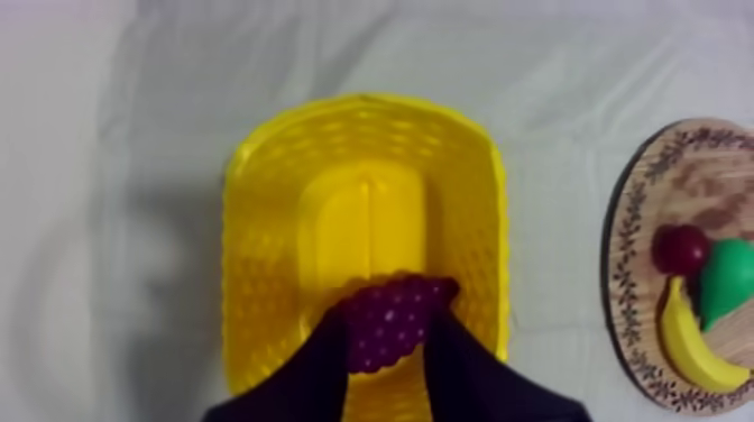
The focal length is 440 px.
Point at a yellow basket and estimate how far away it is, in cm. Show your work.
Position in the image: (259, 281)
Edge pixels: (222, 249), (507, 234)
Apparent size = √((507 − 222)² + (249 − 234)²) = 285 px
True size ≈ 18.9 cm
Distance = focal length × true size / apparent size = 440 × 18.9 / 285 = 29.2 cm
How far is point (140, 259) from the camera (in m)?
0.393
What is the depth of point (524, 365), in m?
0.360
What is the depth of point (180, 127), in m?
0.404
